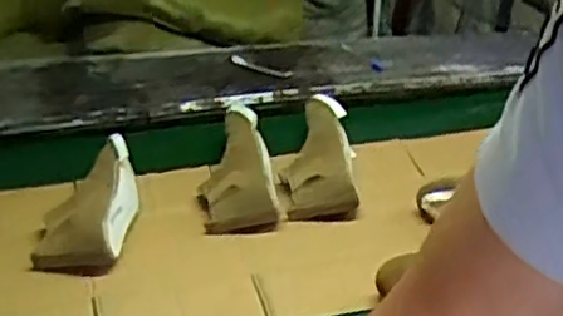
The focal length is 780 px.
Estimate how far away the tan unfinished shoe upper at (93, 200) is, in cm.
127.5
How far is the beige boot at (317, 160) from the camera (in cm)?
136.9
